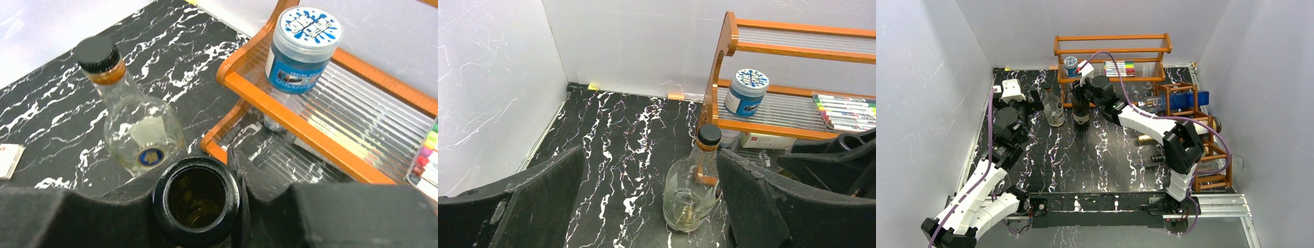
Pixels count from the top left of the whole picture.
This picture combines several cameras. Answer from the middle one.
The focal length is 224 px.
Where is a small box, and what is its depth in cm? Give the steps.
Location: (761, 139)
Endpoints: (739, 139), (793, 142)
Span in the image = sqrt((793 - 739)^2 + (142 - 139)^2) = 54 px
True span: about 12.2 cm
Depth = focal length * true span / span in the image = 224 * 12.2 / 54 = 50.6 cm
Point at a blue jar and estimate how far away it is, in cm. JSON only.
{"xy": [746, 93], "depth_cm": 38.9}
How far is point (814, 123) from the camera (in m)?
0.42
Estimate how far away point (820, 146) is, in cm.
24.9
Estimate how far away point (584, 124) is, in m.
0.61
